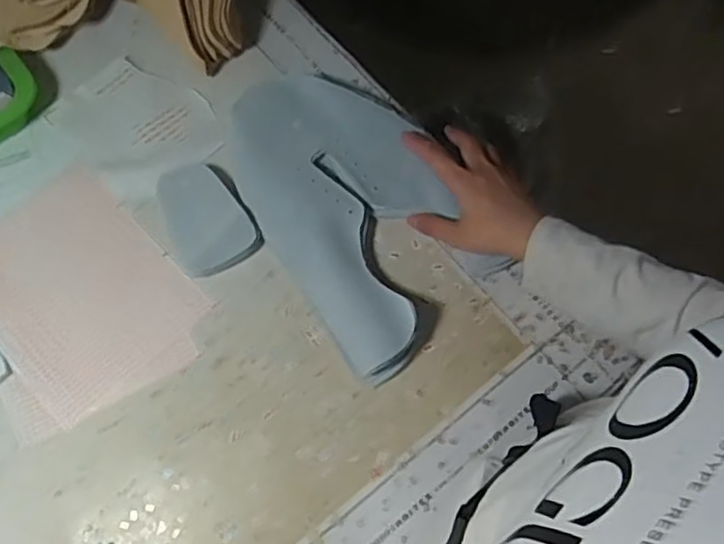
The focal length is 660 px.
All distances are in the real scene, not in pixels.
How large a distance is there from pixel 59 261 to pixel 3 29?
228 millimetres

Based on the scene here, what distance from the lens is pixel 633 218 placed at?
194.5cm

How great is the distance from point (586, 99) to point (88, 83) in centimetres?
142.7

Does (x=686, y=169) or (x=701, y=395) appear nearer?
(x=701, y=395)

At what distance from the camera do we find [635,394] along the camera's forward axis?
280 millimetres

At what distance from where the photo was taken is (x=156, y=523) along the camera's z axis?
19.99 inches

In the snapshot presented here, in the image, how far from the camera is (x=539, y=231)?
0.512m

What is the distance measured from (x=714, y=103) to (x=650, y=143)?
18.5 cm

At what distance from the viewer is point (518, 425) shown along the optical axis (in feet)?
1.729

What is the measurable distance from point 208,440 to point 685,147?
1676 mm

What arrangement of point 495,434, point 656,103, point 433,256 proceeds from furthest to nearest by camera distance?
1. point 656,103
2. point 433,256
3. point 495,434

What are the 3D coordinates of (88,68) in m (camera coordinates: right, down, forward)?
(-0.272, -0.203, 0.663)

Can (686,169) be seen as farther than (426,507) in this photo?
Yes

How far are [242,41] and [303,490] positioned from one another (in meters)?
0.447

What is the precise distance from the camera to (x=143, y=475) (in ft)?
1.709

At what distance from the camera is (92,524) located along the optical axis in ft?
1.665

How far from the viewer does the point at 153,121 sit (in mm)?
646

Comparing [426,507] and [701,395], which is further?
[426,507]

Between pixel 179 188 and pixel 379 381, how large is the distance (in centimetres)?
24.3

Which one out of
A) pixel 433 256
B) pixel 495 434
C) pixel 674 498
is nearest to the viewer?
pixel 674 498

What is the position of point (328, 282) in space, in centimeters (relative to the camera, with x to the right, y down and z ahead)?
(-2.9, 0.9, 57.3)

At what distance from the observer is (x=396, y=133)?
60.1cm

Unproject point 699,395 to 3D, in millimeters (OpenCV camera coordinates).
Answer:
(130, 47, 254)
